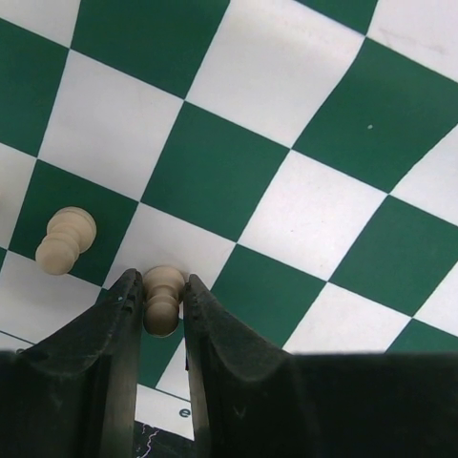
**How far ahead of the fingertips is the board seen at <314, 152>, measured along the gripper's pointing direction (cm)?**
About 2.2 cm

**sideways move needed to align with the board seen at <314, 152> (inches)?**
Right: 1.9 in

